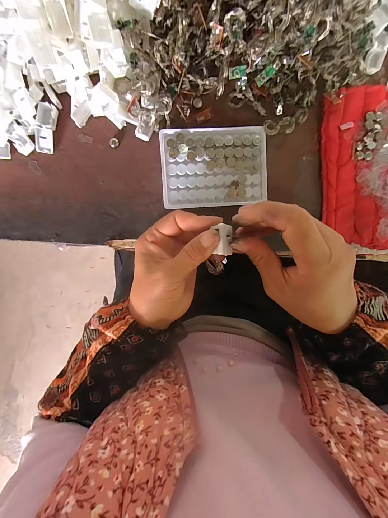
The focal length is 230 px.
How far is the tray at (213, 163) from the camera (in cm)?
29.4
